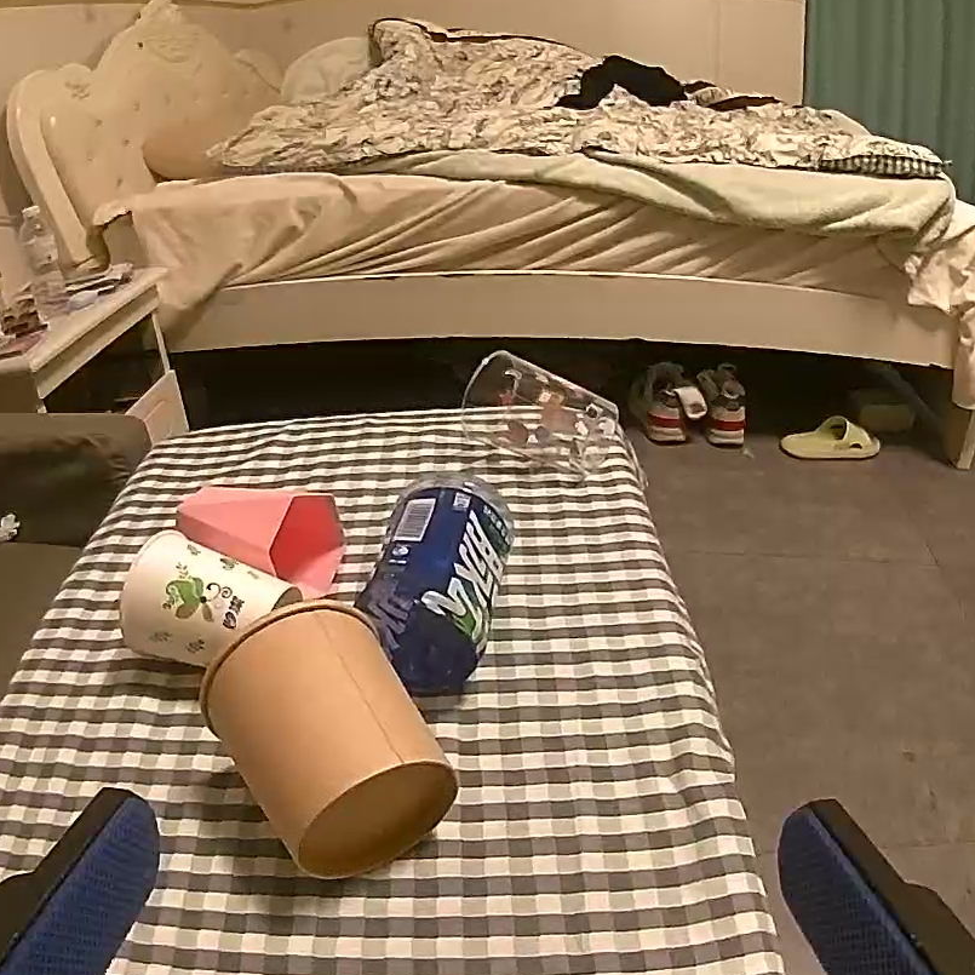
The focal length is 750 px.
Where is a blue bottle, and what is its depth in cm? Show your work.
Pixel: (428, 597)
Endpoints: (375, 565), (496, 601)
Span in the image = √((496 - 375)² + (601 - 565)²) = 126 px
True span ≈ 6.1 cm
Distance from the camera = focal length · true span / span in the image = 750 · 6.1 / 126 = 36.3 cm
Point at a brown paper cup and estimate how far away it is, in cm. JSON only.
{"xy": [334, 751], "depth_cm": 26.3}
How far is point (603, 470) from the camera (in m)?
0.537
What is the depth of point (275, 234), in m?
1.366
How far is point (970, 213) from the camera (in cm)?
115.1
